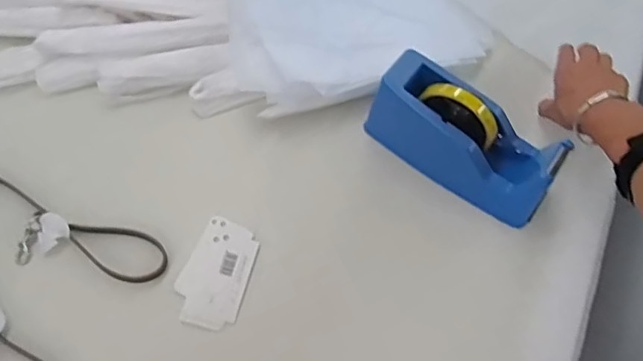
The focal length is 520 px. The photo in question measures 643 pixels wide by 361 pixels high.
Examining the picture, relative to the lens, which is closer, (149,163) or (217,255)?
(217,255)

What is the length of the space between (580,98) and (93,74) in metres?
0.523

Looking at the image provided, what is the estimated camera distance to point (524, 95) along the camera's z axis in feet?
2.005

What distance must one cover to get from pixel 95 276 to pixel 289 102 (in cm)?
26.3

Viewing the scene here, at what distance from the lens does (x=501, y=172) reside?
53.1cm

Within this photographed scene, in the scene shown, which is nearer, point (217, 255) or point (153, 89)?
point (217, 255)

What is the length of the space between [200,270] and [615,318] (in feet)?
3.308

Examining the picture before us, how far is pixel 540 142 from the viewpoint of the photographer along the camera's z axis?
1.984 ft

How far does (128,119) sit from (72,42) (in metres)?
0.113

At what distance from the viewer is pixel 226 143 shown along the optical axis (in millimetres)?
605

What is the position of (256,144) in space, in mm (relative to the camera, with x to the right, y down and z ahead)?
(-75, -42, 609)

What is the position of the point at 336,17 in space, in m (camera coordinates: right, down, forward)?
(0.018, -0.188, 0.606)

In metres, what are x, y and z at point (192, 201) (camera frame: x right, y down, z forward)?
(-0.146, 0.024, 0.589)

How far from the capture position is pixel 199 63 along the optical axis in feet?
1.940

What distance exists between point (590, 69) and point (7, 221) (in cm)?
62.9

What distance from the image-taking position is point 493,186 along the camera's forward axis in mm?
527

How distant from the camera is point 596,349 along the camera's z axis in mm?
1189

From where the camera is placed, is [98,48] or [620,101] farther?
[98,48]

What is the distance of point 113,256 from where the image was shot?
51.9 centimetres

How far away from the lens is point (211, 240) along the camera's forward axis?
532mm
